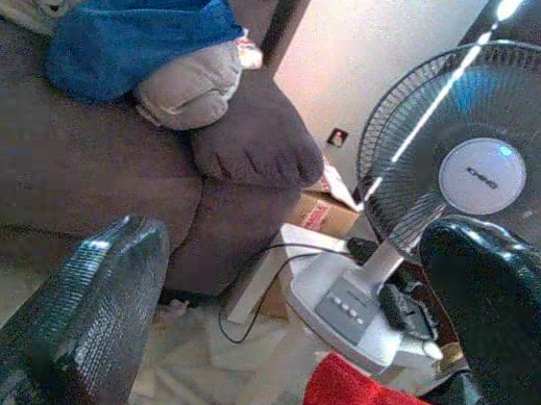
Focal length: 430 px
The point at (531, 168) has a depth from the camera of 59 centimetres.
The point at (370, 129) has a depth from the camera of 67 centimetres.
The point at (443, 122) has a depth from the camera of 62 centimetres.
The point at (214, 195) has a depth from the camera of 89 centimetres.
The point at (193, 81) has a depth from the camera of 86 centimetres.
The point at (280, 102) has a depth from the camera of 102 centimetres.
